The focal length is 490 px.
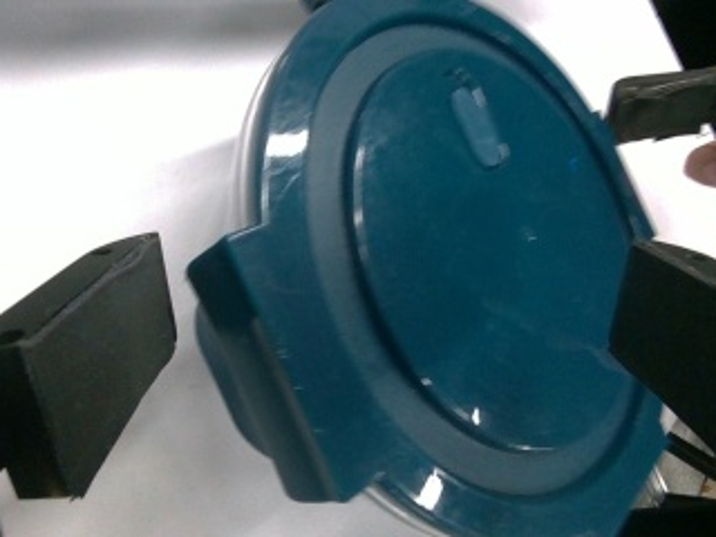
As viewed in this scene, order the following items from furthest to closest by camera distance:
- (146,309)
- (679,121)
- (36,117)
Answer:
1. (679,121)
2. (36,117)
3. (146,309)

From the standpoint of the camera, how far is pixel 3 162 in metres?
0.127

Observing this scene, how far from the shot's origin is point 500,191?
0.126 metres

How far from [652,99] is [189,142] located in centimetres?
16.9

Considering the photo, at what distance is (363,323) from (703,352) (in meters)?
0.057

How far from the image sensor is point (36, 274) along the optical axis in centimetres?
12.5

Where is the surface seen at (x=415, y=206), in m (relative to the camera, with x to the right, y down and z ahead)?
(0.013, -0.014, 0.107)

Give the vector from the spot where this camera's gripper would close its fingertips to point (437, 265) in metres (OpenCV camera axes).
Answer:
(0.007, -0.003, -0.005)

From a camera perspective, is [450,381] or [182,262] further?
[182,262]

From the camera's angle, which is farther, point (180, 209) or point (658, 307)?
point (180, 209)

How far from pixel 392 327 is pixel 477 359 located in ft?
0.078

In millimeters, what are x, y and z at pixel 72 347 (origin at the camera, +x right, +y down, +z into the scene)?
(-38, 11, 64)

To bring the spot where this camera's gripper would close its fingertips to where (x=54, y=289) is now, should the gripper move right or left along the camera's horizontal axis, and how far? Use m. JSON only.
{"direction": "left", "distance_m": 0.054}

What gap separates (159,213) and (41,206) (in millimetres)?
30

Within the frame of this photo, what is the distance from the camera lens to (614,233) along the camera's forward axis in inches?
6.05

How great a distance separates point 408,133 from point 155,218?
0.267ft

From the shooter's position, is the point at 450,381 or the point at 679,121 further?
the point at 679,121

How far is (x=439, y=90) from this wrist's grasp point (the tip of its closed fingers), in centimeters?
4.9

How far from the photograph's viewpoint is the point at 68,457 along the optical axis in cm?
6.1

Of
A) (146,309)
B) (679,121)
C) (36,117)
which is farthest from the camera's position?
(679,121)

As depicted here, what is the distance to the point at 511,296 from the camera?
0.118 metres

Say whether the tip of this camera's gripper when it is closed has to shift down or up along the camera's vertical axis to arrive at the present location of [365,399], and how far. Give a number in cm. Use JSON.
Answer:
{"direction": "down", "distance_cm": 2.2}

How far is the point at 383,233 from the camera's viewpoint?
10.0 centimetres

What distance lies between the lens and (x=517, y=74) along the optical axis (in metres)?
0.146

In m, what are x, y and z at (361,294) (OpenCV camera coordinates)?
(0.001, 0.005, 0.095)

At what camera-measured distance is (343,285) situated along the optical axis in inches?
3.65

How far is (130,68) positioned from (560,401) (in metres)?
0.159
